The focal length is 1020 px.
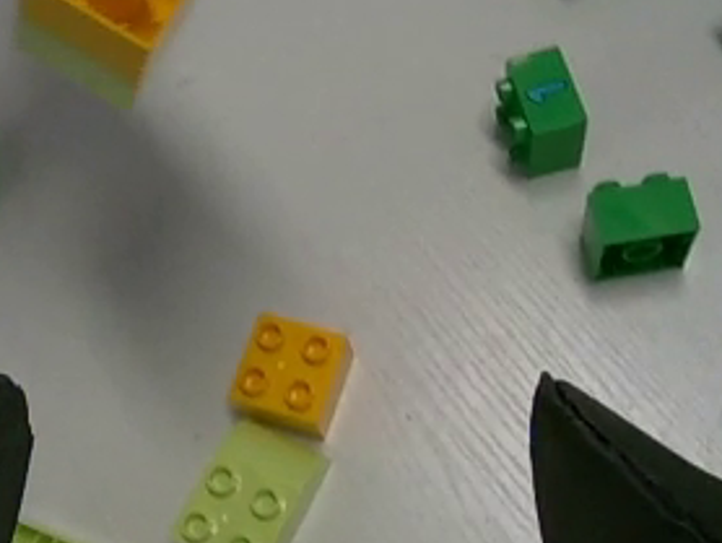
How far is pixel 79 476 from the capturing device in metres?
0.34

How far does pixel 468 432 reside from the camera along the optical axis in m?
0.34

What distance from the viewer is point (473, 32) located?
0.40 metres

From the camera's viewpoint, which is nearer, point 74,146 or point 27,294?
point 27,294

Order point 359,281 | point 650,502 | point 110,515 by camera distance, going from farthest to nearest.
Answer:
point 359,281, point 110,515, point 650,502

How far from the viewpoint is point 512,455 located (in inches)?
13.03

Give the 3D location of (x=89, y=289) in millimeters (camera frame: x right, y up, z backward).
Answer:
(-100, -7, -373)

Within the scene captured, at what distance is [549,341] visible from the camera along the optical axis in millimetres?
345

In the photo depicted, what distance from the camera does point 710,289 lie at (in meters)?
0.35

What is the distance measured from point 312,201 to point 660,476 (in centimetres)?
27.8

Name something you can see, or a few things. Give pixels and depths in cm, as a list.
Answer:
- small orange brick [292, 372]: 33.1 cm

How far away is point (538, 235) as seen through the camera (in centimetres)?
36.1

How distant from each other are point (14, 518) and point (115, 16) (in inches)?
4.72

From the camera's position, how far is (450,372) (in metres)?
0.34

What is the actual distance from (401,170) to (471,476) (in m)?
0.12

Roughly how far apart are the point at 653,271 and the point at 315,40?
159 mm

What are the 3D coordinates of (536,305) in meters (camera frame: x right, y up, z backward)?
(0.060, -0.012, -0.351)

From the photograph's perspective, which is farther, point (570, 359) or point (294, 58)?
point (294, 58)
